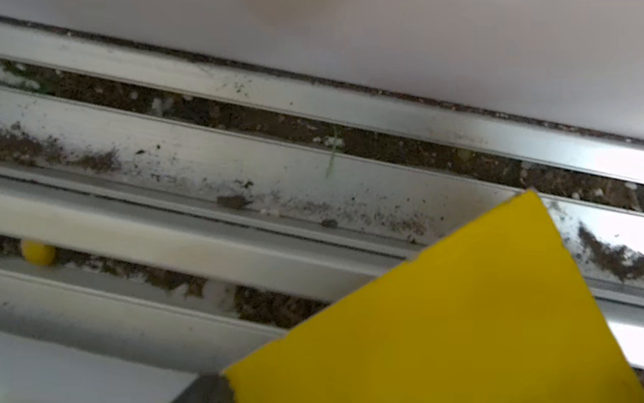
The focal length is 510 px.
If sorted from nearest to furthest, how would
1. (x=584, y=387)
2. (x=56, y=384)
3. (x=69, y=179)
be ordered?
(x=584, y=387) → (x=56, y=384) → (x=69, y=179)

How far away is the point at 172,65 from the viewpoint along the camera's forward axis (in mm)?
168

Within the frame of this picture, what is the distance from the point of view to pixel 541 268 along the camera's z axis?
0.09 metres

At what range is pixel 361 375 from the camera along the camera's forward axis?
9.9cm

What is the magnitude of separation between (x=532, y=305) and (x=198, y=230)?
0.279 feet

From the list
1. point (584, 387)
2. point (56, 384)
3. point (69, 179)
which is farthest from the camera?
point (69, 179)

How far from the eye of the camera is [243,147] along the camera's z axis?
0.17 m

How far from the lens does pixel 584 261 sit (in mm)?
143

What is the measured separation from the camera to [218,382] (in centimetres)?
10.5

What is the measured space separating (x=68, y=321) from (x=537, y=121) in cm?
13.2

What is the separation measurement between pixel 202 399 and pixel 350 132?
0.08 meters

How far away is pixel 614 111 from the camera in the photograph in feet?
0.44

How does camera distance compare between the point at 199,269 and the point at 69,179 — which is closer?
the point at 199,269

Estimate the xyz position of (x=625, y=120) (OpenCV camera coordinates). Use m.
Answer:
(0.089, -0.021, 0.135)

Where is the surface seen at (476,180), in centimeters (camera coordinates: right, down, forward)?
(4.6, -0.6, 15.0)

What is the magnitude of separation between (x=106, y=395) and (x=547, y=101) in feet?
0.42

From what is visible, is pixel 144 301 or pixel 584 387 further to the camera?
pixel 144 301

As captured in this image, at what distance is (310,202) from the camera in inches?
6.36

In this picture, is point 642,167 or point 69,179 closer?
point 642,167

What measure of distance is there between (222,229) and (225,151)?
0.03 m

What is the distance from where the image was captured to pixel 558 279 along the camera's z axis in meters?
0.09

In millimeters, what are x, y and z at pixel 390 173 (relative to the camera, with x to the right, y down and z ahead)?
(21, -8, 155)

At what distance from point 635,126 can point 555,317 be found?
0.256ft
